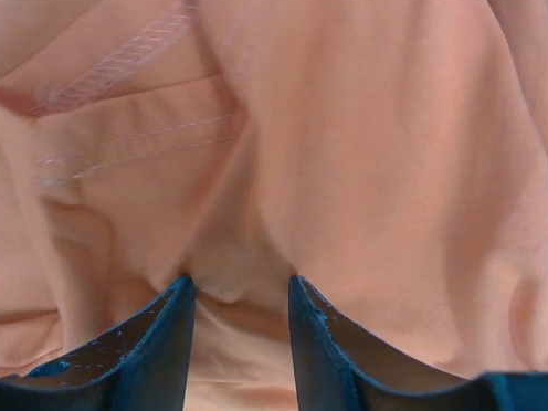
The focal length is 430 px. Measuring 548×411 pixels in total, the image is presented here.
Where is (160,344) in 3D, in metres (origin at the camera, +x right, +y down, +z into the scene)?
(-0.023, 0.028, 0.086)

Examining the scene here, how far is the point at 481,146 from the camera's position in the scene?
143 millimetres

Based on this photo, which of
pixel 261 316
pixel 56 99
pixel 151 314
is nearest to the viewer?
pixel 151 314

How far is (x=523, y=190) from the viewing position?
0.143 m

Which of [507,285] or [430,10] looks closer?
[430,10]

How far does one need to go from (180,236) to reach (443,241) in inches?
3.55

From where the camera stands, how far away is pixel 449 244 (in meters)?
0.153

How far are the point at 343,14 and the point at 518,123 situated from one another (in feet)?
0.212

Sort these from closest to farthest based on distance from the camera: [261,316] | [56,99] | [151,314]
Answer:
[151,314]
[56,99]
[261,316]

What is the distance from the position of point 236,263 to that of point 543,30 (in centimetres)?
11.7

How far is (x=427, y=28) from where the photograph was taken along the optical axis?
0.428 ft

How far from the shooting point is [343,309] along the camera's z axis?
15.1cm

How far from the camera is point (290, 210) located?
137mm

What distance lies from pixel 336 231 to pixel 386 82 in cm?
4.9

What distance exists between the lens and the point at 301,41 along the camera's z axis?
127 millimetres

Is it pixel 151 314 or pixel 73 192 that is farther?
pixel 73 192

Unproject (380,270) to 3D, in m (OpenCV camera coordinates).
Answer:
(0.037, 0.022, 0.150)

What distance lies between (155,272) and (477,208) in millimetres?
110

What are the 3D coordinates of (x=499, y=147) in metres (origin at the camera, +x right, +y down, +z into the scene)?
(0.072, -0.018, 0.142)

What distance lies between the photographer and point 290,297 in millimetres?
139

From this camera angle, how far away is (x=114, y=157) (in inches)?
5.08

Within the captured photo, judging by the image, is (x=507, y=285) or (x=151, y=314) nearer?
(x=151, y=314)
